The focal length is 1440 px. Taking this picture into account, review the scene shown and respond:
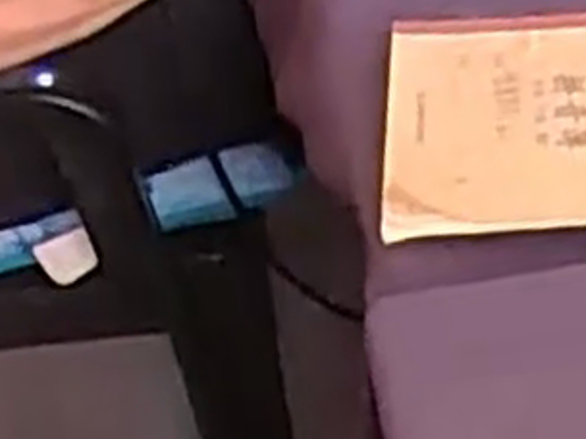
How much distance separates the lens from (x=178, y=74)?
0.88m

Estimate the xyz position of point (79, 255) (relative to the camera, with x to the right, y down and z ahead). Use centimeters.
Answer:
(-13.1, 2.2, 89.8)

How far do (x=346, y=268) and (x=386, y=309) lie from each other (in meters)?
0.42

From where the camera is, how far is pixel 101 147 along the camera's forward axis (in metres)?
0.81

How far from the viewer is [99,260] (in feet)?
2.93

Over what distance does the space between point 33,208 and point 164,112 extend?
0.10 metres

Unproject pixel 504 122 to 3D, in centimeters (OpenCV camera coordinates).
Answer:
(9.1, -4.2, 62.1)

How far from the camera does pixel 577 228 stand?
0.57 m

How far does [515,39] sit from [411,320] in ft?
0.65

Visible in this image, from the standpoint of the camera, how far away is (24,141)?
81.8 centimetres

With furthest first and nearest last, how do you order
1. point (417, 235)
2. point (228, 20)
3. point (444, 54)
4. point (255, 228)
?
1. point (255, 228)
2. point (228, 20)
3. point (444, 54)
4. point (417, 235)

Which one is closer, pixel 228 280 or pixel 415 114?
pixel 415 114

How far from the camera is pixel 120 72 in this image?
0.89 meters

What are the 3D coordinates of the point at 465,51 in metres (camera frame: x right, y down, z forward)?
(0.079, -0.077, 0.663)

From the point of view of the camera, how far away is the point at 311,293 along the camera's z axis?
3.124 ft

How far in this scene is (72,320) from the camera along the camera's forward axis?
0.92 meters

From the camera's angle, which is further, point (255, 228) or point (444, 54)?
point (255, 228)

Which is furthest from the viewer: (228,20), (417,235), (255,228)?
(255,228)

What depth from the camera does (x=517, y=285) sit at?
52.6cm

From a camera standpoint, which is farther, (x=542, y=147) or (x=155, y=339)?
(x=155, y=339)

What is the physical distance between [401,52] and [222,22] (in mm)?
210

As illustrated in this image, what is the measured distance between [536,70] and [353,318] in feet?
1.18

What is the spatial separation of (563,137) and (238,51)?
29.6 cm
